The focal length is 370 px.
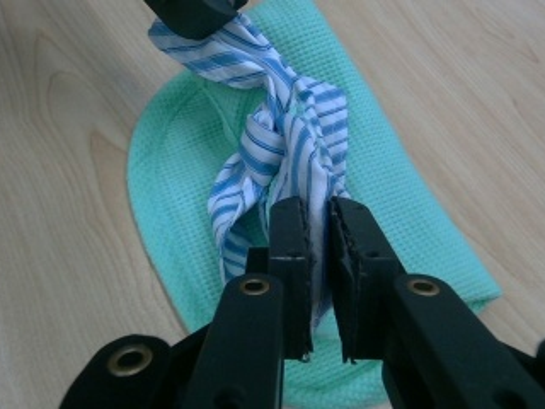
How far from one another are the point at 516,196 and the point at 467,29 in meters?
0.14

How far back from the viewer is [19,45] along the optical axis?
0.19 meters

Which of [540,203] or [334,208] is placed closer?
[334,208]

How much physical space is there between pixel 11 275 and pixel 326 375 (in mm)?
124

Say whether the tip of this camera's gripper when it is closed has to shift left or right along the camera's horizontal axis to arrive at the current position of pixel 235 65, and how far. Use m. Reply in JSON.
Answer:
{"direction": "left", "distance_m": 0.025}

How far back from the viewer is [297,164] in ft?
0.31

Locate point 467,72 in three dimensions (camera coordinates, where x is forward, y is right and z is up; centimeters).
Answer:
(23.5, 12.7, 8.6)

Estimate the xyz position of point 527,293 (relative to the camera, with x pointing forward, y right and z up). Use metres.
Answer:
(0.168, 0.119, -0.042)

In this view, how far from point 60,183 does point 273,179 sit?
10.4 cm

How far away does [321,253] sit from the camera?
0.09 metres

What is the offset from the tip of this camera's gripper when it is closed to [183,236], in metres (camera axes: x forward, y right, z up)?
(0.043, -0.049, -0.007)

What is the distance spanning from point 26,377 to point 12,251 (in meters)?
0.05

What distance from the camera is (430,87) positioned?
0.22 metres

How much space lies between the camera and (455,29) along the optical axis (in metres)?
0.25

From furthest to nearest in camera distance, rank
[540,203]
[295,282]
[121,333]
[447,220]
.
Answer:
[540,203]
[447,220]
[121,333]
[295,282]

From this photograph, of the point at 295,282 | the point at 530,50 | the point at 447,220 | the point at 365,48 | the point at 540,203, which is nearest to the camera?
the point at 295,282

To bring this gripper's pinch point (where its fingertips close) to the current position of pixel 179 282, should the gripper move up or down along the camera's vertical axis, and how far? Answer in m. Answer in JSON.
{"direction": "down", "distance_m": 0.024}

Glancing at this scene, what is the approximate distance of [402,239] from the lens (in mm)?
149

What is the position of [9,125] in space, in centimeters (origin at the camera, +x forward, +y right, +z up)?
(16.9, -11.8, 3.6)

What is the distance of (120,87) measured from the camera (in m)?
0.19

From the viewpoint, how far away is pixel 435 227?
0.15 m

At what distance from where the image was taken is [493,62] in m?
0.24

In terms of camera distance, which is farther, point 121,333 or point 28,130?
point 28,130

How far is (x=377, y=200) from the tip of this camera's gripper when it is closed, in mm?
55

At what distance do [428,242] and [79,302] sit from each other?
5.41 inches
